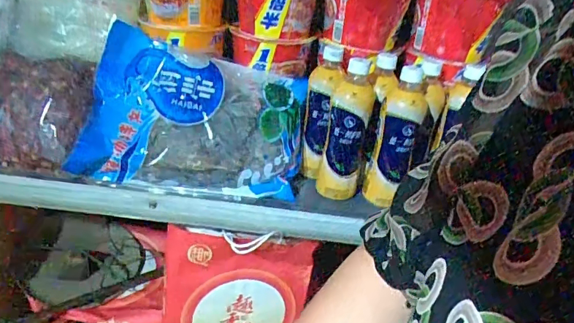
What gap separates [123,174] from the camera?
614 mm

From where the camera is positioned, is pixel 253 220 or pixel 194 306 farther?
pixel 194 306

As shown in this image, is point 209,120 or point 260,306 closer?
point 209,120

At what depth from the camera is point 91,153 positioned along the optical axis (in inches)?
23.55

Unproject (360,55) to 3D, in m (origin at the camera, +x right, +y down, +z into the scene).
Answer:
(0.100, -0.144, 0.615)

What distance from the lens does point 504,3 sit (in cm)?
60.6

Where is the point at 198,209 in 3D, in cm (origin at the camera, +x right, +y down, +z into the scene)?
(-12.5, 6.7, 63.5)

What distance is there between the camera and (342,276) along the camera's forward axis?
39.1 centimetres

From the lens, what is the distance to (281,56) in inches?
26.43

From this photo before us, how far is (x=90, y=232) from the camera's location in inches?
33.37

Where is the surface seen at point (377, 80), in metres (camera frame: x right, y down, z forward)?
(0.122, -0.108, 0.606)

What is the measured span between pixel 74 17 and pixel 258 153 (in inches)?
11.44

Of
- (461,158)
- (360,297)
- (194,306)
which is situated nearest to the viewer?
(461,158)

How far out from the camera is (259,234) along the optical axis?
25.37 inches

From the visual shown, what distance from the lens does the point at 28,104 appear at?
586 mm

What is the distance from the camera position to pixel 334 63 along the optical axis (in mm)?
630

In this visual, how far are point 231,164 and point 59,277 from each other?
40.3 centimetres

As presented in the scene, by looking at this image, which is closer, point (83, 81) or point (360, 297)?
point (360, 297)

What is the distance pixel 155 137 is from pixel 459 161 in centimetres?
45.4

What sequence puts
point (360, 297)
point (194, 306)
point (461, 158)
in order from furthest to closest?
point (194, 306) → point (360, 297) → point (461, 158)

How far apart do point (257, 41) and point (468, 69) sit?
0.296m

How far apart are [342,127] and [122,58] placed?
0.308 metres

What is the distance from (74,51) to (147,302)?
480 mm
